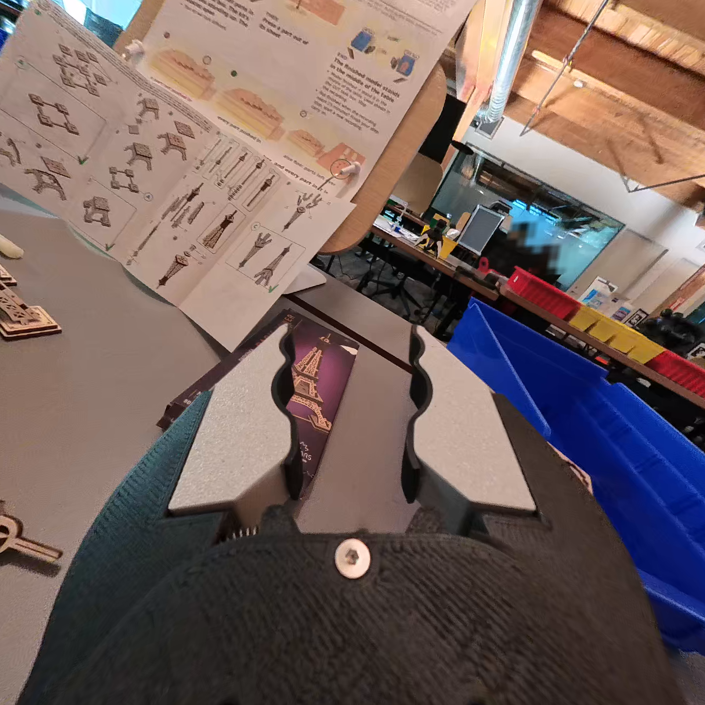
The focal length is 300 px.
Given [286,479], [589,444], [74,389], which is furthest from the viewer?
[589,444]

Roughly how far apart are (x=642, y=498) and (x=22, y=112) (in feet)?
2.227

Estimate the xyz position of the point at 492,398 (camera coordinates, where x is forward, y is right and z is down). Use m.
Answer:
(0.089, 0.042, 0.014)

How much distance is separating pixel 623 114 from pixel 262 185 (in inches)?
264.20

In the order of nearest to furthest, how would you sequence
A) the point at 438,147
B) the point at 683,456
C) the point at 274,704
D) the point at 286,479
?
1. the point at 274,704
2. the point at 286,479
3. the point at 683,456
4. the point at 438,147

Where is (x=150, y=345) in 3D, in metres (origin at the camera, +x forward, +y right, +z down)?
(0.219, -0.149, -0.005)

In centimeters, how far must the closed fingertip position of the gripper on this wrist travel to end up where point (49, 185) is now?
35.9

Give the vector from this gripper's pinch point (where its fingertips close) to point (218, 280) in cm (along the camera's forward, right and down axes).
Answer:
(11.3, -12.1, -5.0)

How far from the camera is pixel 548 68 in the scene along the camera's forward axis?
4303mm

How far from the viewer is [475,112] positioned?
193.86 inches

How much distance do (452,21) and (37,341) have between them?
46.0cm

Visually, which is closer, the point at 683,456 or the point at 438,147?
the point at 683,456

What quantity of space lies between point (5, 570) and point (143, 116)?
368mm

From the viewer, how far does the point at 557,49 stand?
3.700m

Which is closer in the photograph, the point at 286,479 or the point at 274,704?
the point at 274,704

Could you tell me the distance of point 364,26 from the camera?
0.306 meters

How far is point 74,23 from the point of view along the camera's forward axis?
0.876 feet

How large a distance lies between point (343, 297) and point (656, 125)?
663.9cm

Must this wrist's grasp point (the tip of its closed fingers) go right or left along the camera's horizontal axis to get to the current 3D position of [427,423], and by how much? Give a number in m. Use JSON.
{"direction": "right", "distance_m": 0.020}

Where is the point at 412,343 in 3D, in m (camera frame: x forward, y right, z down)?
(0.125, 0.025, -0.004)

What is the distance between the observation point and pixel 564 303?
1.411m

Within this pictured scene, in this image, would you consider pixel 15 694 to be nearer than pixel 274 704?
No

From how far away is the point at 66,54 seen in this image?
0.270 meters

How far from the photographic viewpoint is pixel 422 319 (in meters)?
2.759

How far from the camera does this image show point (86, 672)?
38 millimetres

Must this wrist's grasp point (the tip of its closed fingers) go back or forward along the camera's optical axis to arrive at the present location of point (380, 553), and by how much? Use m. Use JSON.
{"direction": "back", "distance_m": 0.102}

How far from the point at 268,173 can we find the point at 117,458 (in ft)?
0.872
